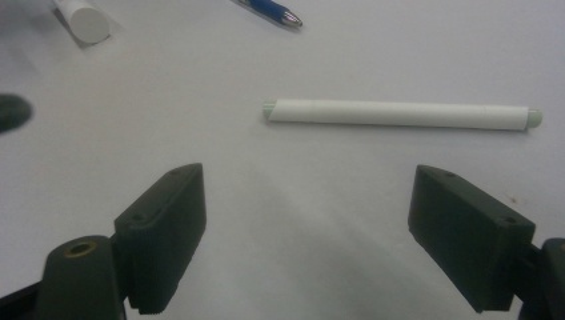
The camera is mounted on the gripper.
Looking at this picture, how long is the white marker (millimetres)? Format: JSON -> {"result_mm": 146}
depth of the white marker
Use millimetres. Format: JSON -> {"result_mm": 156}
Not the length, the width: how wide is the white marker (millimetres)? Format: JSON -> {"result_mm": 12}
